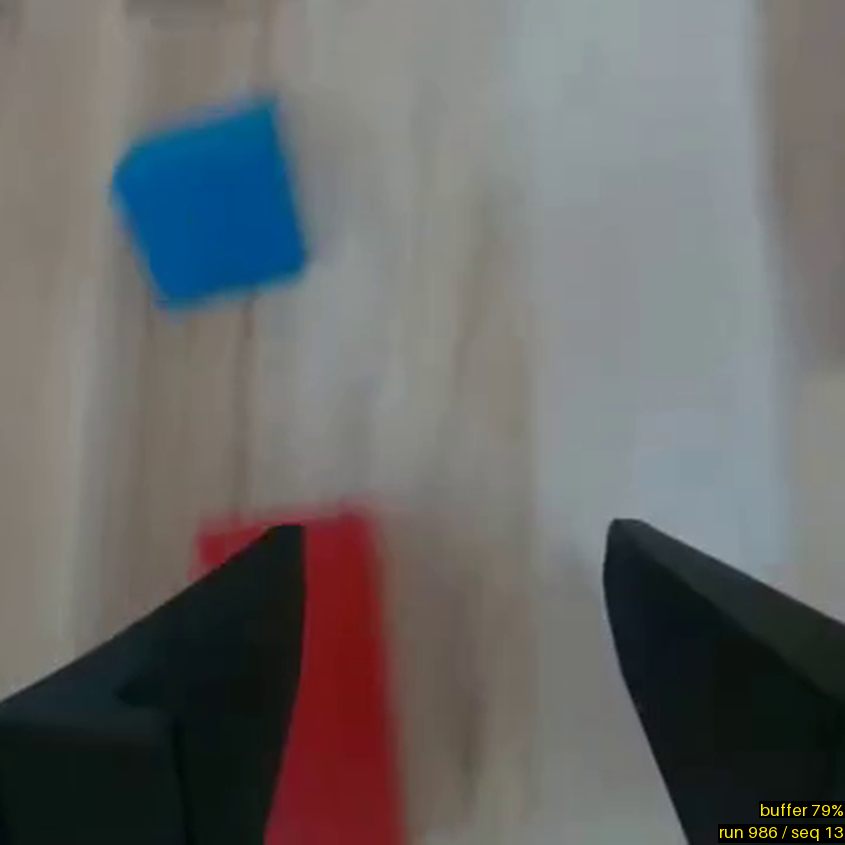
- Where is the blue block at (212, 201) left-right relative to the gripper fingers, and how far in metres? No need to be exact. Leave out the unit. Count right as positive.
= -0.04
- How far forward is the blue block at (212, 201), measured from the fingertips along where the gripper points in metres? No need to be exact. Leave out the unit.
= 0.05
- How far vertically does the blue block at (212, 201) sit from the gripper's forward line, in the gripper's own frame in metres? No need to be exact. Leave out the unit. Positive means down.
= -0.05
